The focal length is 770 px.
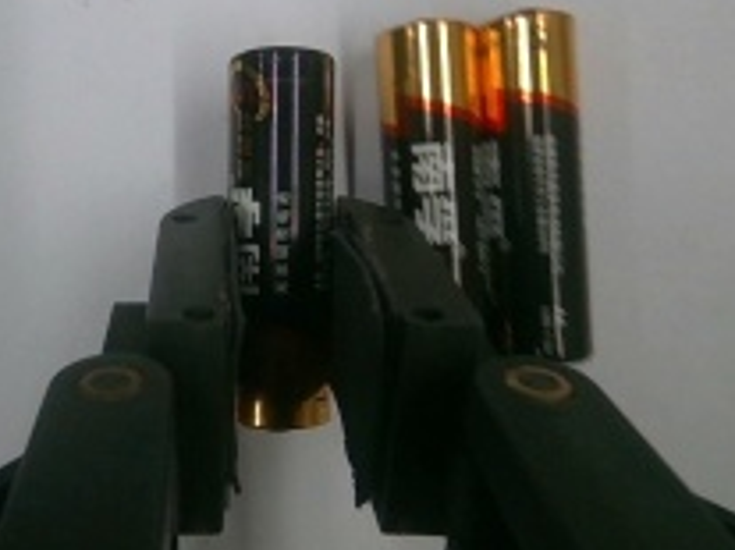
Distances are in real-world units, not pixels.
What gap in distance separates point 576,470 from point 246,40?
0.08m

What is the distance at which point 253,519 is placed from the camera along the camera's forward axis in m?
0.12

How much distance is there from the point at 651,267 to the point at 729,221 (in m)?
0.01

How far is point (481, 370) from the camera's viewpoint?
0.257 ft

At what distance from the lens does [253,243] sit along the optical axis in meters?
0.10

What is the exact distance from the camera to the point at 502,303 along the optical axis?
0.374 feet

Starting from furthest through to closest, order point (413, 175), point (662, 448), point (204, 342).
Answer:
point (662, 448) > point (413, 175) > point (204, 342)

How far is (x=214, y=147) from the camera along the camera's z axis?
0.12 m

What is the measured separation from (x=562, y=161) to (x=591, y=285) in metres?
0.02

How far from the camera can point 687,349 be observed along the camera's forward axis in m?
0.13

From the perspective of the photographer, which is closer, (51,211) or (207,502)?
(207,502)

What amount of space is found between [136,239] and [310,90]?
0.130 feet

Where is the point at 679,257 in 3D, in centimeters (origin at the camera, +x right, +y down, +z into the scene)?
(4.8, -0.3, 13.2)

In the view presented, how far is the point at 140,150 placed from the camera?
0.11 meters

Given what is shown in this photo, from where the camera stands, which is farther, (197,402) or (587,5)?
(587,5)

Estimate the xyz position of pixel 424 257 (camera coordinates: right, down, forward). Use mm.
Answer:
(6, -2, 95)

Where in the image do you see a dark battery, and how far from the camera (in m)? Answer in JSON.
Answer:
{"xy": [282, 157], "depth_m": 0.094}

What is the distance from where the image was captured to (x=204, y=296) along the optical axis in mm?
79
